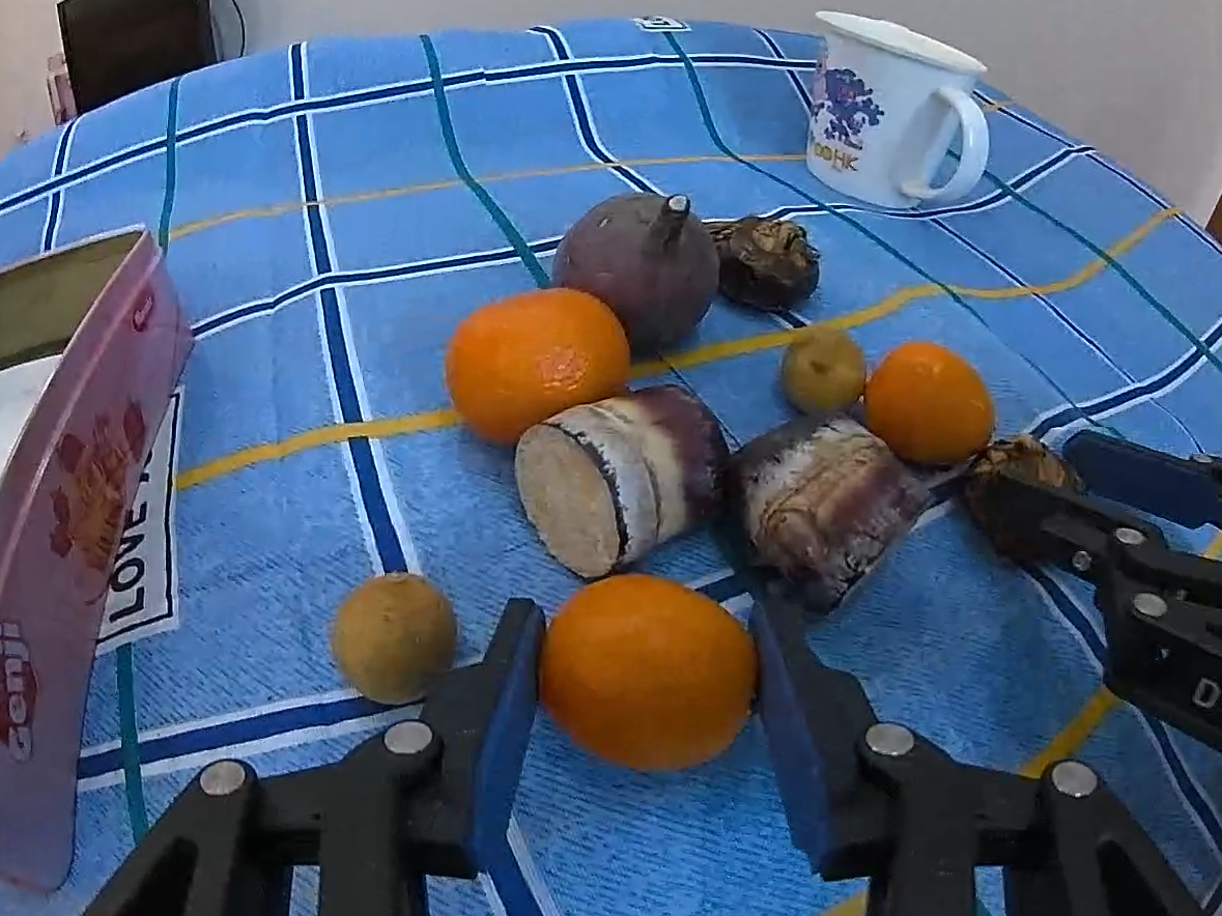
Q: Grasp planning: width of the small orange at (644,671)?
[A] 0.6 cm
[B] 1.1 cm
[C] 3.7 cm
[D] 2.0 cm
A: [C]
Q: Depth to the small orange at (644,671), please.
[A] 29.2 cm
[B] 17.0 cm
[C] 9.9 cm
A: [C]
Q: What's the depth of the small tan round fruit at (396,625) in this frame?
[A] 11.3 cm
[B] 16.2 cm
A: [A]
